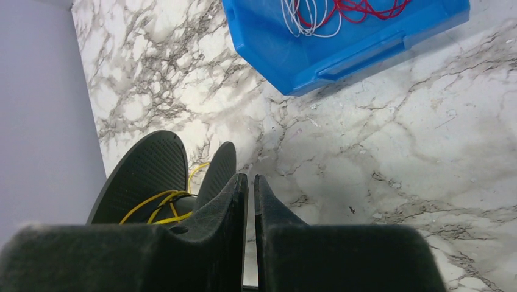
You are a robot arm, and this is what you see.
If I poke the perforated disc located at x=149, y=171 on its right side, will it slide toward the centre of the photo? no
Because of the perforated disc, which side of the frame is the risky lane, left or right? left
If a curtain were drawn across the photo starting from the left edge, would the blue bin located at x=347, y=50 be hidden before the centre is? no
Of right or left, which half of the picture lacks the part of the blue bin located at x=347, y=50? left
